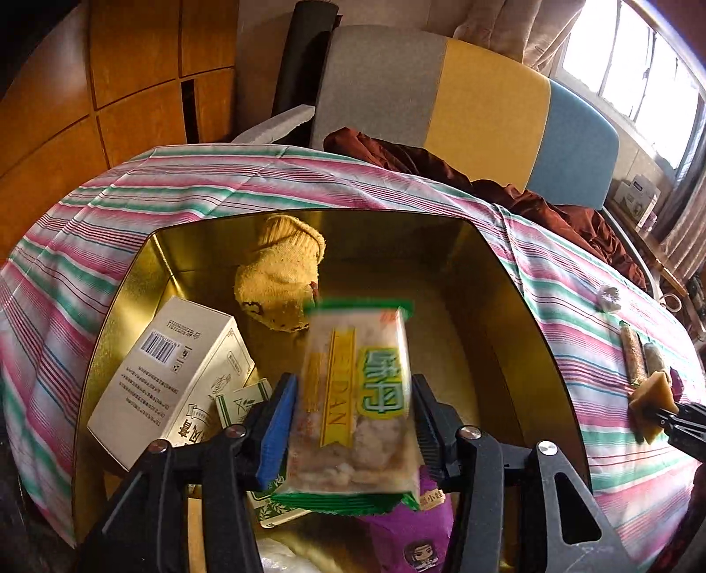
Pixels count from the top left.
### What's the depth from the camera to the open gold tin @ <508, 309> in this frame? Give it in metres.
0.173

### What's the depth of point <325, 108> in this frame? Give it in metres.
0.712

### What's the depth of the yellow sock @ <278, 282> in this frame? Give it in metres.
0.162

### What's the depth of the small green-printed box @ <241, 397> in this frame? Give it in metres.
0.124

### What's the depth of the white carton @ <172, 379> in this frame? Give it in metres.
0.104

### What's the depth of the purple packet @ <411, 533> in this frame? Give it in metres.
0.086

